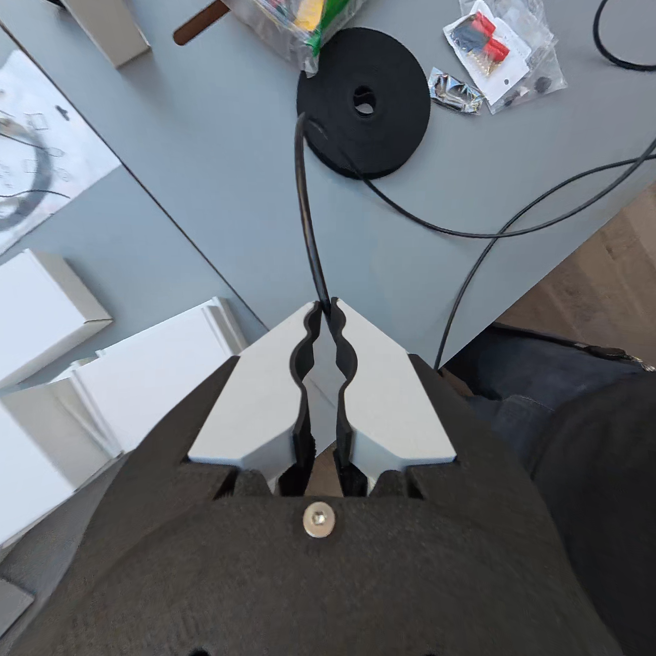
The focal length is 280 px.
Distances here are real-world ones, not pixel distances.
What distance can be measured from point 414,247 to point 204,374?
34.4 centimetres

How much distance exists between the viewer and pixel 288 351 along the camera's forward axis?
9.8 cm

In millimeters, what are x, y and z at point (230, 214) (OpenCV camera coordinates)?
(-138, -162, 391)

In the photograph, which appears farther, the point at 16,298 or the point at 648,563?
the point at 16,298

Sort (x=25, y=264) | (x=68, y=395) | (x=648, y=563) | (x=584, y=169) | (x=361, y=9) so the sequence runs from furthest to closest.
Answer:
(x=584, y=169) → (x=361, y=9) → (x=25, y=264) → (x=68, y=395) → (x=648, y=563)

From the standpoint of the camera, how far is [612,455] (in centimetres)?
29.4

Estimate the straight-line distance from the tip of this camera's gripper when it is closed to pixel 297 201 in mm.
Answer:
302

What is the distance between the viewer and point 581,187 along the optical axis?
452 mm

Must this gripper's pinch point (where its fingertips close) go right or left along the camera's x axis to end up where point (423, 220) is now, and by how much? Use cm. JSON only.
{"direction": "right", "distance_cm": 14.7}

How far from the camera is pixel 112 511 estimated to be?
0.180 feet

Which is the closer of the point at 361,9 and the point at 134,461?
the point at 134,461

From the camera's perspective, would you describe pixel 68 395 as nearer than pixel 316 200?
Yes

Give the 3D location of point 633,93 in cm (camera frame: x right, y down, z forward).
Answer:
(50.1, -38.3, 45.0)

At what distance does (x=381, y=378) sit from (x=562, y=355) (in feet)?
1.812

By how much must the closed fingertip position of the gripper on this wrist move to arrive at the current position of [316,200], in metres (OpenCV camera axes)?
(-0.017, -0.172, 0.249)

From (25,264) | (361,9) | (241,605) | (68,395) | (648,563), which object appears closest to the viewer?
(241,605)

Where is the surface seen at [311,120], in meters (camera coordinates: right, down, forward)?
(-0.022, -0.280, 0.371)

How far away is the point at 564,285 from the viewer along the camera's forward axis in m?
1.297

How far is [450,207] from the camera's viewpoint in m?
0.427

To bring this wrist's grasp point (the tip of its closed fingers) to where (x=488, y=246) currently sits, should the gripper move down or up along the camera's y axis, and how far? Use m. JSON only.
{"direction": "up", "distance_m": 0.115}

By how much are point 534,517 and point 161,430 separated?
0.086 meters

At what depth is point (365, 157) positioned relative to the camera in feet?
1.263

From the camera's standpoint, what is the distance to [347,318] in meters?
0.116

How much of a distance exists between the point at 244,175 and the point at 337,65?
0.628 feet

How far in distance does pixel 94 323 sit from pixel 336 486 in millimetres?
1182

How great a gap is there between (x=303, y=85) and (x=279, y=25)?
62mm

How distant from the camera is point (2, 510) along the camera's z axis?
238 mm
